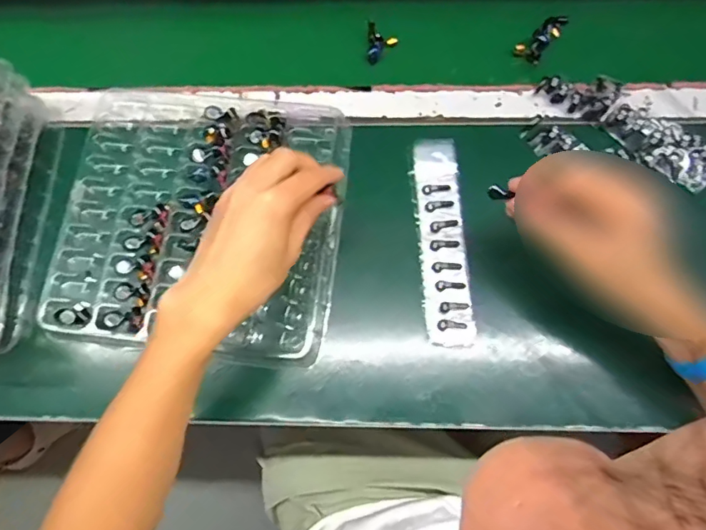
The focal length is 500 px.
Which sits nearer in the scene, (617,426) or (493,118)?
(617,426)

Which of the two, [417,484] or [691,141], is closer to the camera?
[691,141]

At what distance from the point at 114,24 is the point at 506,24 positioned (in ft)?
1.521

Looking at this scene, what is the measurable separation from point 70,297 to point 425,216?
0.338 metres

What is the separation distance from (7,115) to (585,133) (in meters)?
0.559

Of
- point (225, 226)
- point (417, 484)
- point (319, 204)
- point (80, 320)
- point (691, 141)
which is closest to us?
point (225, 226)

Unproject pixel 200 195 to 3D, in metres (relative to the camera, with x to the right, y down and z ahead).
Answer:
(-0.146, -0.067, 0.482)

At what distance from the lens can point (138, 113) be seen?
0.518m

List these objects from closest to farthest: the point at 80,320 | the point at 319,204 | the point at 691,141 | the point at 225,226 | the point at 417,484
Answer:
the point at 225,226
the point at 319,204
the point at 80,320
the point at 691,141
the point at 417,484

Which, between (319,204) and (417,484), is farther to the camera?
(417,484)

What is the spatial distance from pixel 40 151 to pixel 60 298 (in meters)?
0.173

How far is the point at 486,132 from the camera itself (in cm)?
51.5

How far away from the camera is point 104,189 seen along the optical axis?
493 millimetres

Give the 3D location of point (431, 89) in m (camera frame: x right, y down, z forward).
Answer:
(0.082, -0.184, 0.528)

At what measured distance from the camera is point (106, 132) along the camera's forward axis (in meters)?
0.510

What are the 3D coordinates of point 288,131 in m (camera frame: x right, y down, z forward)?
(-0.063, -0.131, 0.497)

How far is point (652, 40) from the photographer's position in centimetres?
83.9

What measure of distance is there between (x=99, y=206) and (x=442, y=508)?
1.586 ft

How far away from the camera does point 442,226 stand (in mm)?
480

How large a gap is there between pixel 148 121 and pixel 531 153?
390 millimetres

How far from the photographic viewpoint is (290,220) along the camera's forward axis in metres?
0.353

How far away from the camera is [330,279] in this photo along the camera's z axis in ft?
1.560

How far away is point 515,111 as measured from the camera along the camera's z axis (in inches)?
20.63
